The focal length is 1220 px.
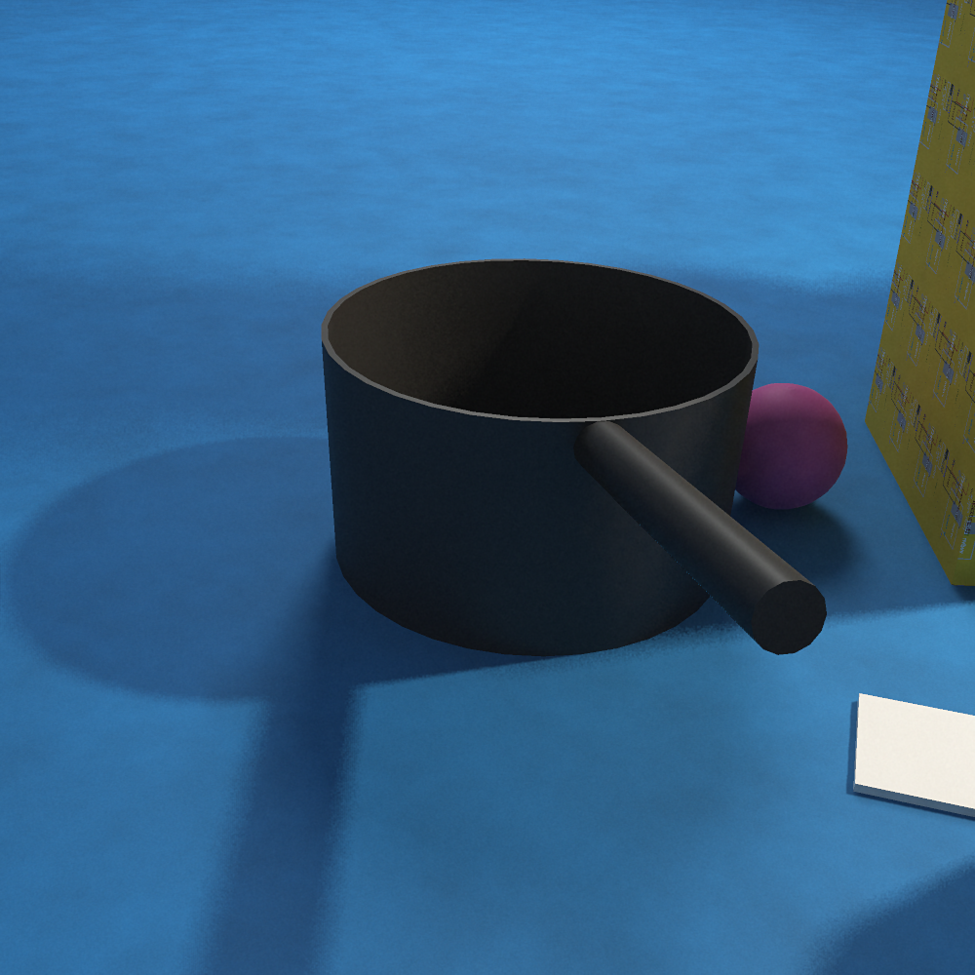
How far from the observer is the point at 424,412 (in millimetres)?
488

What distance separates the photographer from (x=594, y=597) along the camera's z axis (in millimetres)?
522

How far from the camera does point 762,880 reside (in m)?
0.424

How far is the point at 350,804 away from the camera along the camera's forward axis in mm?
451

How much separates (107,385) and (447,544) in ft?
1.147

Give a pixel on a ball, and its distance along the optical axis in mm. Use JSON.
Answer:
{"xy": [790, 447], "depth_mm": 613}

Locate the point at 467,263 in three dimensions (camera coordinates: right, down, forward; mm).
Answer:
(-11, -118, 643)

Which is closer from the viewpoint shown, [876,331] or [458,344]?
[458,344]

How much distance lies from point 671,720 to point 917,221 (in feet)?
1.095

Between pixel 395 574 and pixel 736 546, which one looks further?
pixel 395 574

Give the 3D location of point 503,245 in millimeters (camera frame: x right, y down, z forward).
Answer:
(14, -207, 1044)

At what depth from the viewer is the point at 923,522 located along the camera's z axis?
2.087ft

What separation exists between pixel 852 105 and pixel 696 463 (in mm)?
1263

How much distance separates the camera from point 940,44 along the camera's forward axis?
0.643 meters

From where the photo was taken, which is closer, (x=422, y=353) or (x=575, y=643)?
(x=575, y=643)

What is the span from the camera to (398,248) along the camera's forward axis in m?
1.029

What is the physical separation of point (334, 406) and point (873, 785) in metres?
0.270

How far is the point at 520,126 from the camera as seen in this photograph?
1.447 meters
